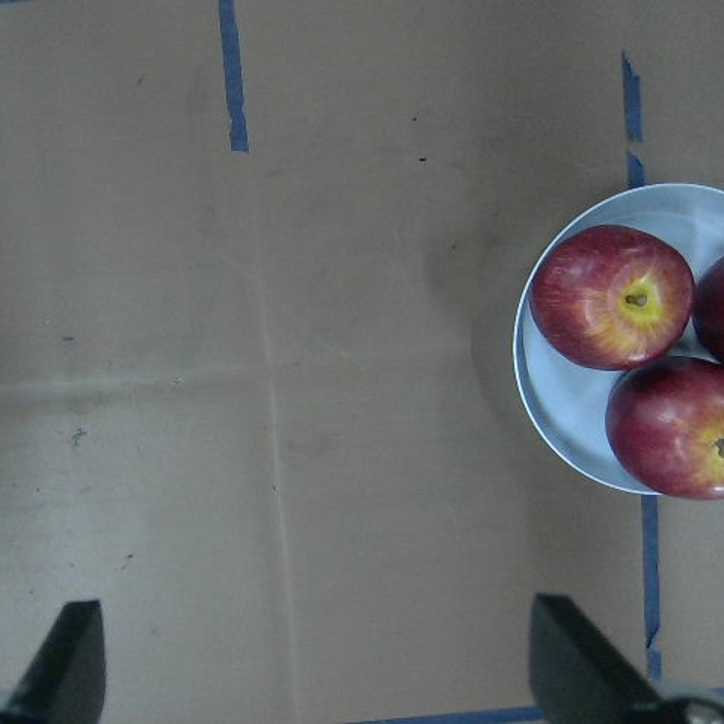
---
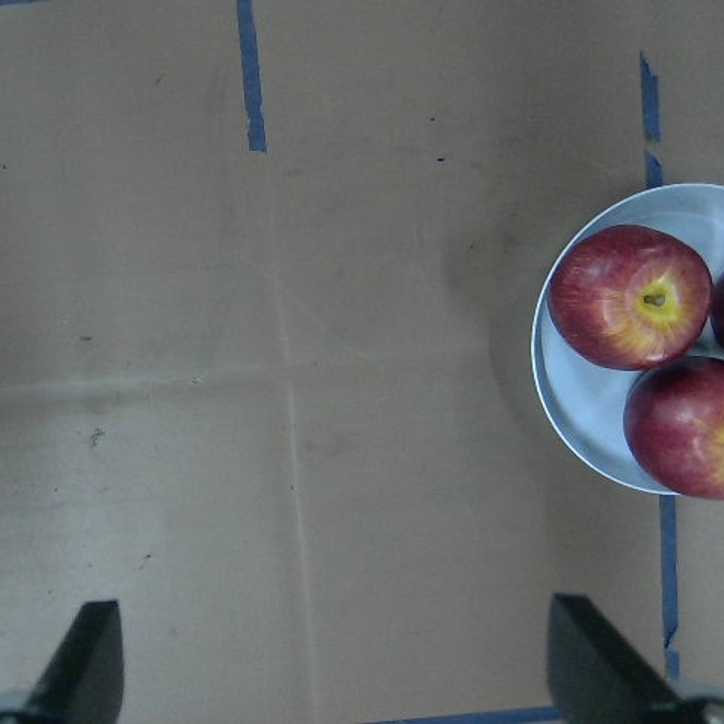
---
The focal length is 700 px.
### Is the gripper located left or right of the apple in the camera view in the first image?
Left.

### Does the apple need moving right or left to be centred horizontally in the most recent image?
Left.

